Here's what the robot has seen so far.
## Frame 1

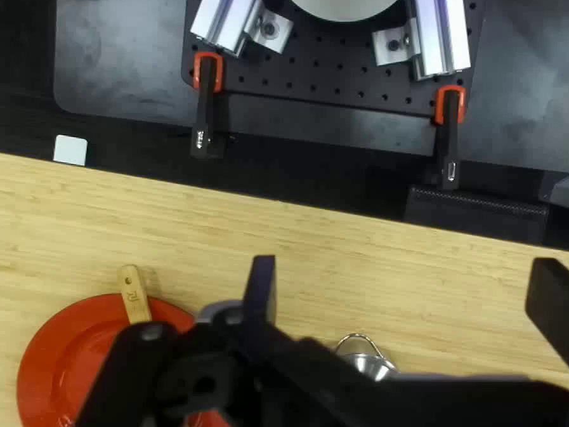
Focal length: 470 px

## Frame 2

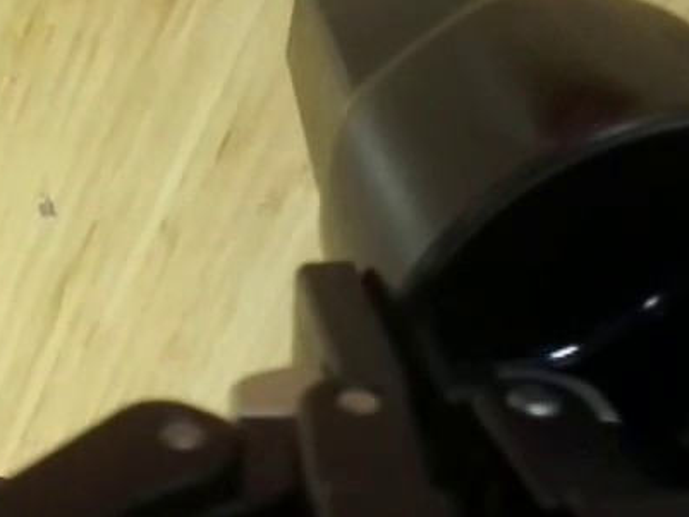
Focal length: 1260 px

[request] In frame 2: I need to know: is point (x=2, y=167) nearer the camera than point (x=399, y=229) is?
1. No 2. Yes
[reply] 1
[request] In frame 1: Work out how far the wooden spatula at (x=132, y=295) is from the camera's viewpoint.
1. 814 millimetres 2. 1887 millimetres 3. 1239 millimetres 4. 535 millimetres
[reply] 4
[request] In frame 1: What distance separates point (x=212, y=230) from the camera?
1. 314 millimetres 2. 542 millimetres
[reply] 2
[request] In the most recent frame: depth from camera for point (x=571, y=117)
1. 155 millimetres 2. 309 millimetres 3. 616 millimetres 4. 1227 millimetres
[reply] 1
